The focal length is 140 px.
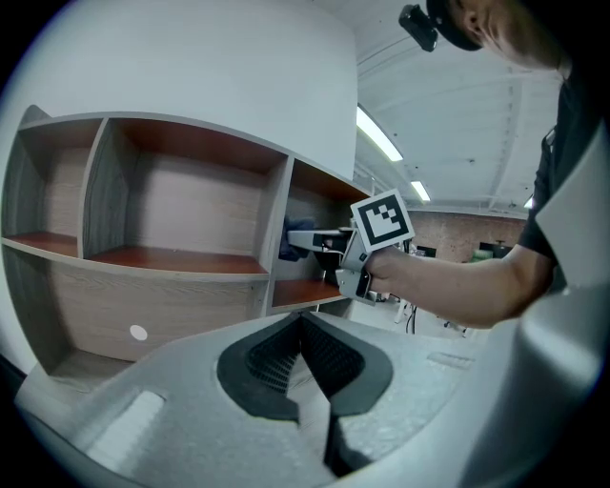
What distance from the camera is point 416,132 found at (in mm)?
1546

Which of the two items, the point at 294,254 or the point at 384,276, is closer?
the point at 384,276

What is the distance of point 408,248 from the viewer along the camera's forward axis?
189 mm

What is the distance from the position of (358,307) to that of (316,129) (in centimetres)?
265.0

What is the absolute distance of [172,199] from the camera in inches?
9.15

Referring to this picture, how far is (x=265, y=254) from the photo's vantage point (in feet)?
0.85

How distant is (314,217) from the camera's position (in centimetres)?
43.9

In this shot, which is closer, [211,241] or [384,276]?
[384,276]

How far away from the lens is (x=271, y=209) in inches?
10.09

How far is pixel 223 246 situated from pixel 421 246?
5.50 m

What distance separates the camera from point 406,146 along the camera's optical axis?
193.7 centimetres

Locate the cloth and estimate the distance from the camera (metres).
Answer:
(287, 254), 0.256 metres

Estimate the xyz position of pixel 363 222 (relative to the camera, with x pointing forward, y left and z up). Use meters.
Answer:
(0.173, -0.077, 0.024)

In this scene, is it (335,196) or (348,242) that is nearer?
(348,242)

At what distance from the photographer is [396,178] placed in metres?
3.13

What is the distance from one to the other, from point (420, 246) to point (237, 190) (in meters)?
5.43

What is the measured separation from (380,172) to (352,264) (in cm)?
379.7

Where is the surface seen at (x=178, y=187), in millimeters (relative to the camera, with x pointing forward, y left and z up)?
(236, 261, 114)
